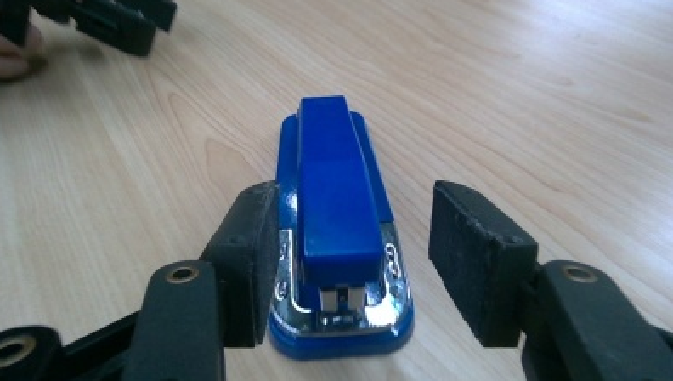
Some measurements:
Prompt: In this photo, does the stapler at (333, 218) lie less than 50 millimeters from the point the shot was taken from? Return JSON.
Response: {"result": false}

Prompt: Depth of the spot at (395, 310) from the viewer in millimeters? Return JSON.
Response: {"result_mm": 138}

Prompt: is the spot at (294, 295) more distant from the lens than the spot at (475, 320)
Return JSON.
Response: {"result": true}

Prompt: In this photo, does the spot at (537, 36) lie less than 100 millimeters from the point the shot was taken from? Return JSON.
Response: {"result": false}

